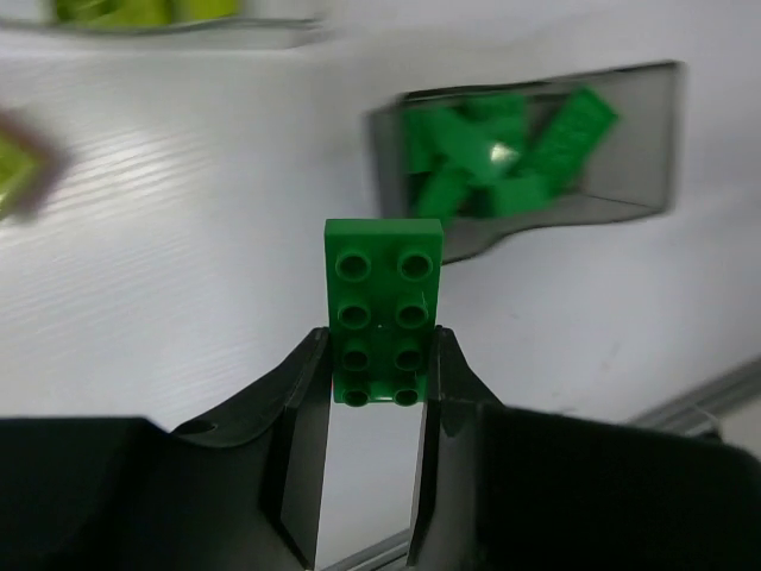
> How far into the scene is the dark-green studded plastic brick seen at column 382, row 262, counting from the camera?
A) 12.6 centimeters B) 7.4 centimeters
A
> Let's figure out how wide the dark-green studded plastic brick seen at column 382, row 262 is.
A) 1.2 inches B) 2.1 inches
A
